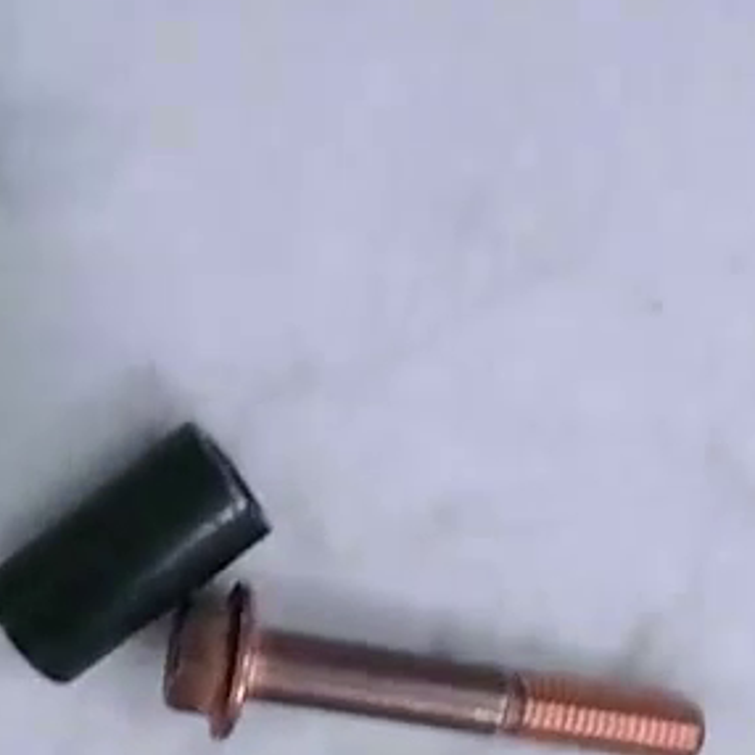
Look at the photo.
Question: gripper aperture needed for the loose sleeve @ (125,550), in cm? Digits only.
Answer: 1.7

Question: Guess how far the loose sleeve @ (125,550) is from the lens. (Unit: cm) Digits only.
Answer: 13.3

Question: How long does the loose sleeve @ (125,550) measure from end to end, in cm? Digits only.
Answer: 3.3

